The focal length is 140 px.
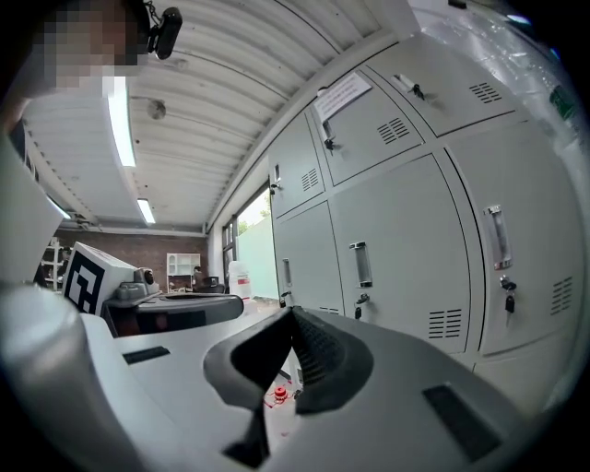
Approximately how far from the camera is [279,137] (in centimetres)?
62.5

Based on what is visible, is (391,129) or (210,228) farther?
(210,228)

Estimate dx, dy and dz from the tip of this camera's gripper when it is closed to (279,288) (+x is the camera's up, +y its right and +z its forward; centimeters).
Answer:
(-15.3, -5.2, 44.6)

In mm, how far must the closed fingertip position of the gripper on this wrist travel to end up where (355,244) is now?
279

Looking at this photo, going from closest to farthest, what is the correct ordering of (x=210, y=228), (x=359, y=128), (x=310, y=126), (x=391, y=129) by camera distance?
1. (x=391, y=129)
2. (x=359, y=128)
3. (x=310, y=126)
4. (x=210, y=228)

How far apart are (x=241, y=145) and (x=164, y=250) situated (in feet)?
11.351

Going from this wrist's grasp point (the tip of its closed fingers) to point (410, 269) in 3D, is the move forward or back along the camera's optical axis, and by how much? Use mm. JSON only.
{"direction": "forward", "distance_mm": 127}

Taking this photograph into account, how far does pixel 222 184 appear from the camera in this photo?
7.937ft

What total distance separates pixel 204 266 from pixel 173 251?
3.141ft

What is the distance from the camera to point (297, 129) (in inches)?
20.64

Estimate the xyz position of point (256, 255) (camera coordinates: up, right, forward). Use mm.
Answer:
(-303, -632, 2299)

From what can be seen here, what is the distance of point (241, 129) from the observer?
143.6 centimetres

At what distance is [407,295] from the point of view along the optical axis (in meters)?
0.230

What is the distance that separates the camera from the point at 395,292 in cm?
25.0

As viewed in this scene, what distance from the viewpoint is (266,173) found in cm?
196.8

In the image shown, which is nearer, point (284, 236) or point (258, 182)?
point (284, 236)

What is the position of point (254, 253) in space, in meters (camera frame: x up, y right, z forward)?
(-0.278, -0.677, 2.346)

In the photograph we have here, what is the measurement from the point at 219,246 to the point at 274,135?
9.938ft

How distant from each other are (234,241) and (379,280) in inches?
122.02

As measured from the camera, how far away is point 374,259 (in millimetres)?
293

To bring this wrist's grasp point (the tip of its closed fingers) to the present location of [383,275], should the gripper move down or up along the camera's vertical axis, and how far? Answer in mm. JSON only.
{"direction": "down", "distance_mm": 30}

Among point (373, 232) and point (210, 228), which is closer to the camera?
point (373, 232)

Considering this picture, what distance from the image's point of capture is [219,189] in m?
2.534

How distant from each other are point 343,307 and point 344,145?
0.466 m

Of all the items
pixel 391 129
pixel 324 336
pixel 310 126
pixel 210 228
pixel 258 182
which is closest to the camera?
pixel 324 336

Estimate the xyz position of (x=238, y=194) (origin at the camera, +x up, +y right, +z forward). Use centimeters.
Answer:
(78.0, -101.4, 237.5)

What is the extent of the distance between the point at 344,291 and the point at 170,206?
3833mm
